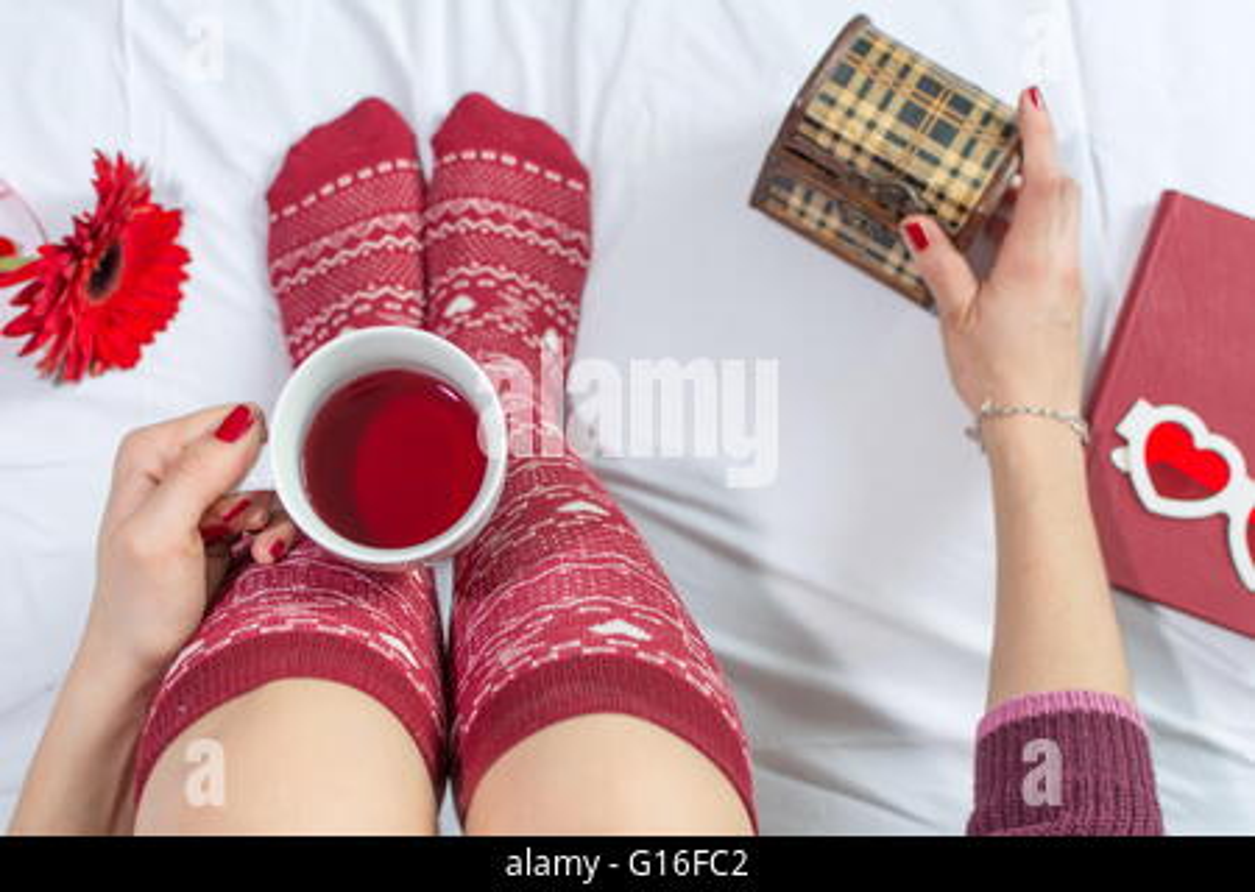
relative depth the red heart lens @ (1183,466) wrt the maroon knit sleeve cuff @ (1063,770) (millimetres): 158
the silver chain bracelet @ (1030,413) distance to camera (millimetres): 994
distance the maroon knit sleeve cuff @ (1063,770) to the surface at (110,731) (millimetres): 467
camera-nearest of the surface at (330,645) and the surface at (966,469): surface at (330,645)
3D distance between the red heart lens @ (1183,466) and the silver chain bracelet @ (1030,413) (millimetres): 103
